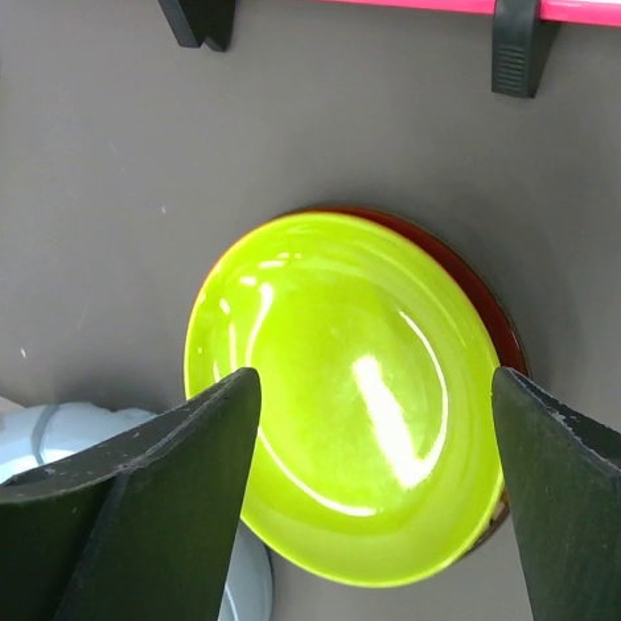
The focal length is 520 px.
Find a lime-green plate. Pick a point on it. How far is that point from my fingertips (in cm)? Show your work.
Where the fingertips would meet: at (375, 378), depth ≈ 14.9 cm
Lime-green plate: at (375, 482), depth ≈ 21.5 cm
Forward = object depth - fingertip depth = 21.5 - 14.9 = 6.6 cm
Right of the fingertips ≈ -0.1 cm
Down from the fingertips ≈ 5.3 cm
Distance = sqrt(forward^2 + right^2 + down^2) = sqrt(6.6^2 + (-0.1)^2 + 5.3^2) = 8.5 cm
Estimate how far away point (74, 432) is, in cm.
25.0
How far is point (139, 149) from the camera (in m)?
0.27
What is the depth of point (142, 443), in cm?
8.9
